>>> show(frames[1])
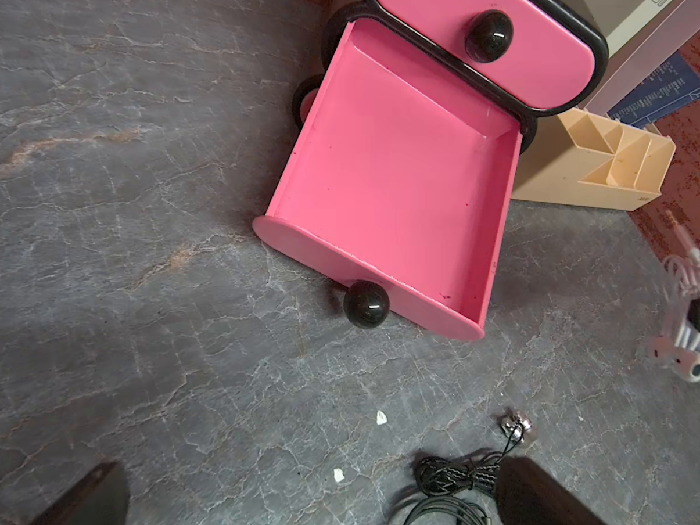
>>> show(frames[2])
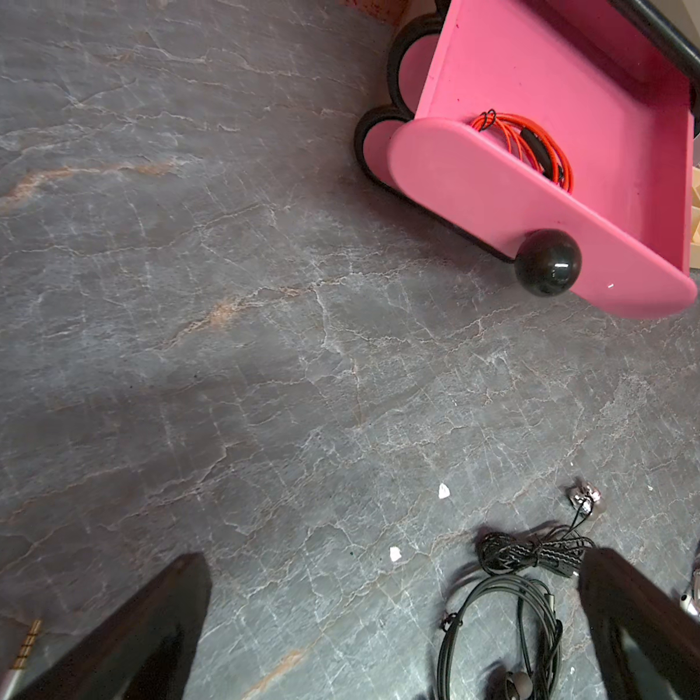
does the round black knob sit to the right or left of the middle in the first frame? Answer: Right
